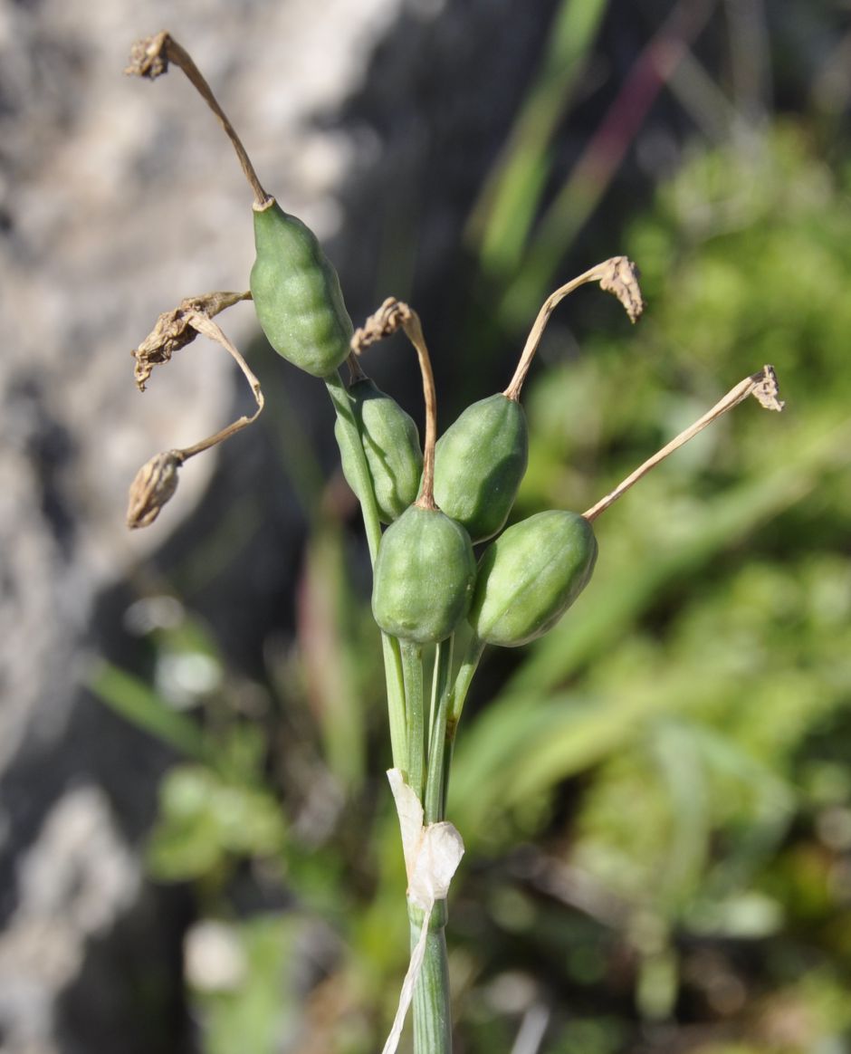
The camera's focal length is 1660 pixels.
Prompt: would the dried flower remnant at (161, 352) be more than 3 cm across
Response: no

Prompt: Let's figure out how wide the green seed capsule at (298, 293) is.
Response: 0.7 cm

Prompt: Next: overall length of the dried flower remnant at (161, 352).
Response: 2.1 cm

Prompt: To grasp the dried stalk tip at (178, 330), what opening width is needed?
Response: 0.4 cm

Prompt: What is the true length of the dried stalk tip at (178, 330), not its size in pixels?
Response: 1.2 cm

